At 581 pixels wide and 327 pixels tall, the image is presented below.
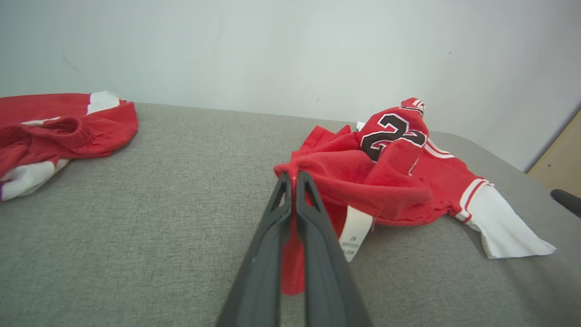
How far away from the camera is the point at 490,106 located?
0.78 m

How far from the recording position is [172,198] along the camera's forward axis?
0.643ft

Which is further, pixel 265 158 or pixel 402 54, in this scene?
pixel 402 54

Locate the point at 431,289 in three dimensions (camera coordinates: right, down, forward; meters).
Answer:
(0.122, 0.114, 0.184)

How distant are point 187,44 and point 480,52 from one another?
840mm

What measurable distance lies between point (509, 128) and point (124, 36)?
134.2 cm

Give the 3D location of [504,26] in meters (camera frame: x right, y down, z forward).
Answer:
(0.657, -0.399, 0.627)

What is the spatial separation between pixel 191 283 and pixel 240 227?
0.05m

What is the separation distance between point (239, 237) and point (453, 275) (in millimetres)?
201

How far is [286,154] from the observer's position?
29.3 cm

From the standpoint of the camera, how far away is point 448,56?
640 mm

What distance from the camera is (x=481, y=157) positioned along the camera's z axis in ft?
1.57

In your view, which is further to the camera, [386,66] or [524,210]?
[386,66]

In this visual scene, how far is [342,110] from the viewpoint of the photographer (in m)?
0.65

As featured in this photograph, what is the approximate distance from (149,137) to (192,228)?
0.15m

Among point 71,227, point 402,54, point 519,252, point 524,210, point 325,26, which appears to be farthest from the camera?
point 402,54

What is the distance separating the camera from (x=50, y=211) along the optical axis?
0.16 m

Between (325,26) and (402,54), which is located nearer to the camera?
(325,26)

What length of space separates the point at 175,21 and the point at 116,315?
1.668 feet

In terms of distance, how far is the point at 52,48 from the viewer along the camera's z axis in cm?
41.1

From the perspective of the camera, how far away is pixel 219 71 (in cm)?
51.3

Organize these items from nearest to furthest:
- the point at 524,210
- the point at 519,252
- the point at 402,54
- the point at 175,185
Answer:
the point at 175,185, the point at 519,252, the point at 524,210, the point at 402,54

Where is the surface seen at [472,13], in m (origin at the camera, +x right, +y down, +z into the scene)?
(0.515, -0.403, 0.586)
